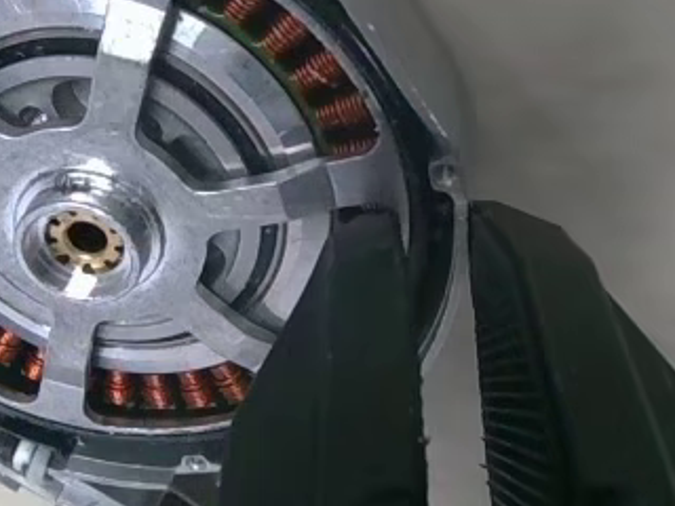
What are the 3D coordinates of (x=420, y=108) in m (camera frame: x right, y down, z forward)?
(0.009, -0.016, 0.092)

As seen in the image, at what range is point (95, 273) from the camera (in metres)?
0.11

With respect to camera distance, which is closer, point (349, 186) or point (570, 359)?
point (570, 359)

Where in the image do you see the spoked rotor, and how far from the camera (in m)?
[98,230], 0.109 m

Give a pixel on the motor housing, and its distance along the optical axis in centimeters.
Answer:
[363, 51], 9.3 centimeters

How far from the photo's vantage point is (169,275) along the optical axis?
0.11 m

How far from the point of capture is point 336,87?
9.6 cm

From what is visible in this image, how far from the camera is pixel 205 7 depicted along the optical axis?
9.2 cm

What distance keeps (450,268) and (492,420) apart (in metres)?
0.03

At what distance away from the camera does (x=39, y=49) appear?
0.10m

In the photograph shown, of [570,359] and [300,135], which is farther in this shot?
[300,135]

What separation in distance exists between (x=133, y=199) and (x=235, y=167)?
0.01 metres

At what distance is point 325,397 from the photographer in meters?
0.07

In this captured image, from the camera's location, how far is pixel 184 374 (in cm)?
12.3

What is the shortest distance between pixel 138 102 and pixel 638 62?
62 mm

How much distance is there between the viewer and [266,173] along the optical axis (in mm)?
102

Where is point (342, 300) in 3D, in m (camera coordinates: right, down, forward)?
(0.000, 0.004, 0.076)

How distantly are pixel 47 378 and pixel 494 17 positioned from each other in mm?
81
